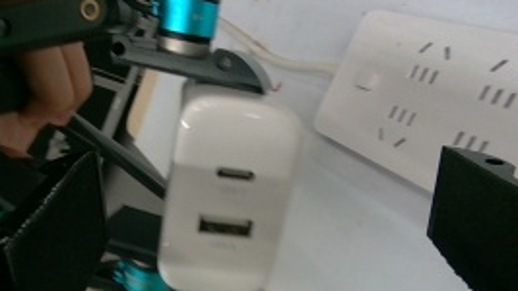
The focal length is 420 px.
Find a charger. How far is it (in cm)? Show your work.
Location: (229, 193)
Opposite edges: (167, 184), (288, 204)
Size in the image = √((288 - 167)² + (204 - 184)²) = 123 px
Physical size ≈ 2.6 cm
Depth = focal length · physical size / size in the image = 420 · 2.6 / 123 = 8.9 cm
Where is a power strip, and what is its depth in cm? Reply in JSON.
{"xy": [493, 96], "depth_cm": 20.5}
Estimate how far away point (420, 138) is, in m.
0.229
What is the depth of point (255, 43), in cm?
40.2
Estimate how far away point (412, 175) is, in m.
0.228
